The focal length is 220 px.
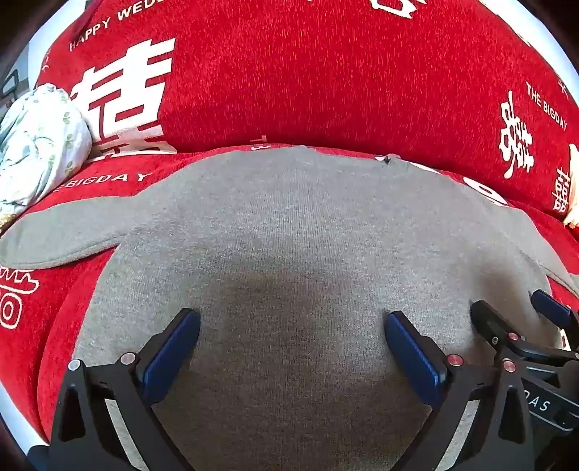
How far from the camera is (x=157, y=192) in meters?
0.22

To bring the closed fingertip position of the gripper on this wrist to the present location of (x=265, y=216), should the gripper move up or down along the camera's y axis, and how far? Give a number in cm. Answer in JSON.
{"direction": "up", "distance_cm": 5.8}

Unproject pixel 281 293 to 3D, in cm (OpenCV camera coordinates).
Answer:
(-0.6, 2.5, 11.9)

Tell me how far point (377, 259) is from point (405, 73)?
0.33 metres

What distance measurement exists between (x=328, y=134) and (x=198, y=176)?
22.8 centimetres

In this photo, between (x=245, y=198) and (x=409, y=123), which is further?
(x=409, y=123)

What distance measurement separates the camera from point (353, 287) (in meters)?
0.12

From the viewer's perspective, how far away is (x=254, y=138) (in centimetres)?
35.3

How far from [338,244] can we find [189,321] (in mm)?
105

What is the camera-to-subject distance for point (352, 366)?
9.1 centimetres

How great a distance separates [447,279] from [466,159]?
357 millimetres

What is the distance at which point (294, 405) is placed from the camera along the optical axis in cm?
7.9

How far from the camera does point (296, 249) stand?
0.474ft

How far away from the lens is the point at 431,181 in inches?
10.08

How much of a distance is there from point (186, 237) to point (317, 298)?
3.90 inches

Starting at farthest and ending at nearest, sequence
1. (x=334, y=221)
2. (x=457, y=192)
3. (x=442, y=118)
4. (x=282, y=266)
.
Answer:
1. (x=442, y=118)
2. (x=457, y=192)
3. (x=334, y=221)
4. (x=282, y=266)

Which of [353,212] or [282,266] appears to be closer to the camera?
[282,266]

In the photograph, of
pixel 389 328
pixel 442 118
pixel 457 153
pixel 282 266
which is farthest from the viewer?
pixel 457 153

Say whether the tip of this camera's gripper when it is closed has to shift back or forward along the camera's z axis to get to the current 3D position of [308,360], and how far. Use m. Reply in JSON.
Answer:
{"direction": "back", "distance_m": 0.037}

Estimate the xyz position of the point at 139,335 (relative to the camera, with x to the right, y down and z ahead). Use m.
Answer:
(-0.083, 0.048, 0.094)

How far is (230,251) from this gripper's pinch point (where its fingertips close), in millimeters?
51

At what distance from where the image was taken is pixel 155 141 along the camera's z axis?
34.4 cm

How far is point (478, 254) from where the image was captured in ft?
0.49

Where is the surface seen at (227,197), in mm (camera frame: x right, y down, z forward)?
(-57, -45, 190)

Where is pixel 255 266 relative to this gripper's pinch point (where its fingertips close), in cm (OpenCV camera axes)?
(-2.1, -2.4, 0.2)

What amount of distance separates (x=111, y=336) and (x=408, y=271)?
18.9 cm

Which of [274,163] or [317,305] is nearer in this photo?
[317,305]
